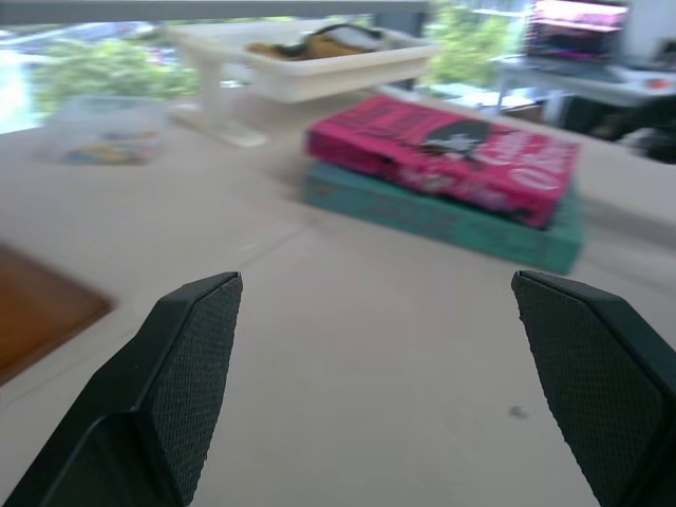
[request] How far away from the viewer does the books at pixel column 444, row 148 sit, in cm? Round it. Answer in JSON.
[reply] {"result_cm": 37}
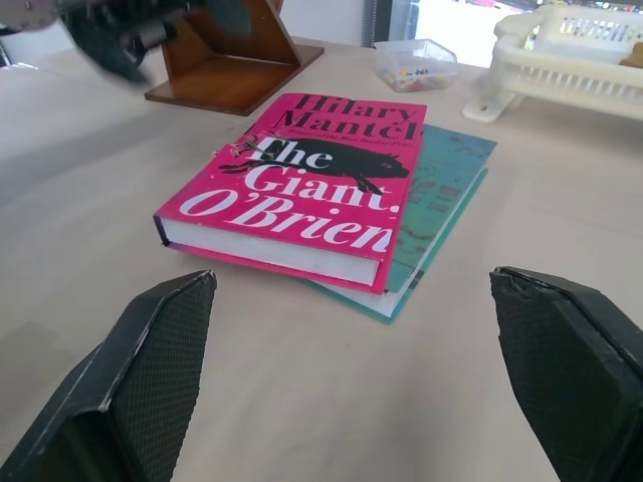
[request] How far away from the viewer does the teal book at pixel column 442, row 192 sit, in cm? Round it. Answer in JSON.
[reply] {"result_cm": 32}
